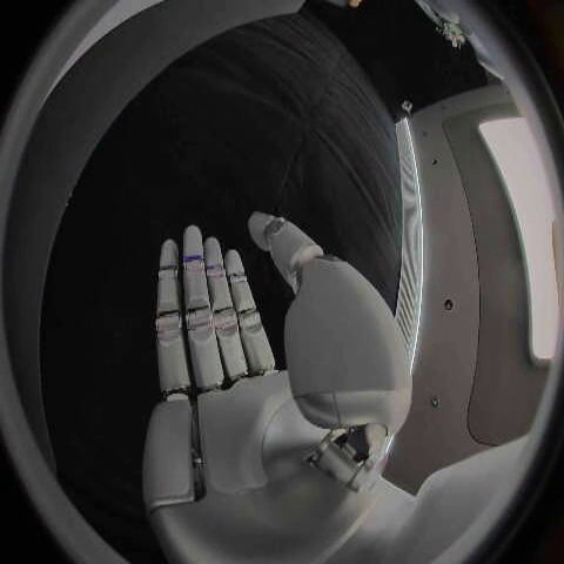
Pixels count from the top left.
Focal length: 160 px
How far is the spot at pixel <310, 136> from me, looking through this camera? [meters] Approx. 0.726 meters
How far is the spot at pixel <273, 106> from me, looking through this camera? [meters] Approx. 0.598 meters
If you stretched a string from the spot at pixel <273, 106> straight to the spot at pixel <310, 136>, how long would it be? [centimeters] Approx. 24.6 centimeters
